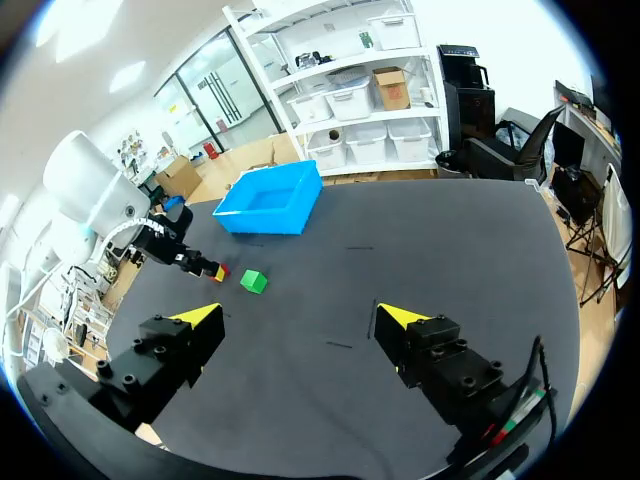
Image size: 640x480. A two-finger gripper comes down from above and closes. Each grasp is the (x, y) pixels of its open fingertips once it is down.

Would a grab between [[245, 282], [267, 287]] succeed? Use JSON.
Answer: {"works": true}

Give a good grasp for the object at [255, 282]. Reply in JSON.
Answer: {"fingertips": [[248, 302], [263, 267]]}

